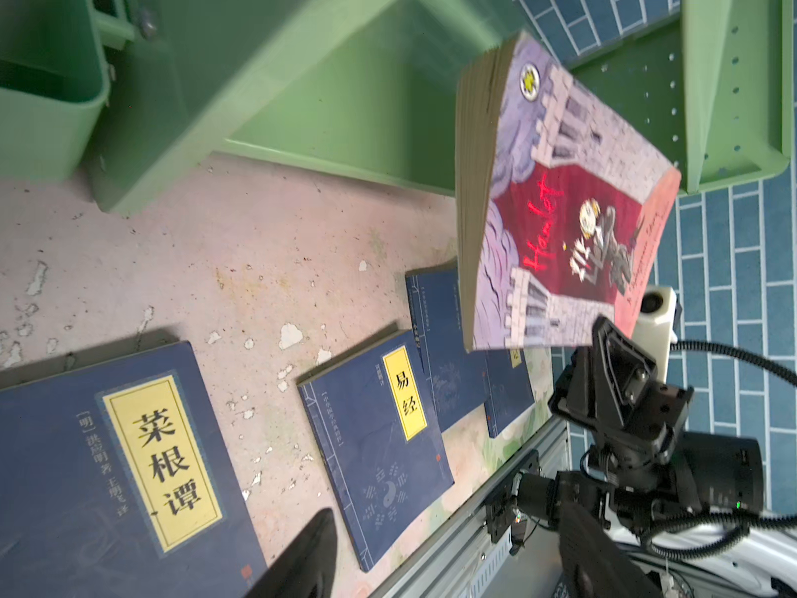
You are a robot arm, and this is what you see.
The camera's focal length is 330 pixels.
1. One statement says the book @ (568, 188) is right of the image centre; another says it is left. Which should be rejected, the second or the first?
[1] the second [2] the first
[1]
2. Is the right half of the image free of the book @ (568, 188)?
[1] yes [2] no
[2]
